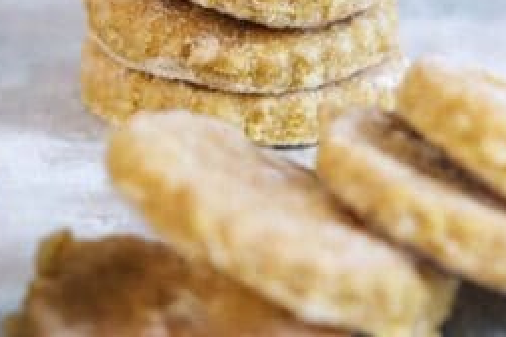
End to end, the cookie bottom at <233, 108> spans about 5.3 centimeters.
The distance from the camera to the cookie bottom at <233, 108> is 47.9 centimeters.
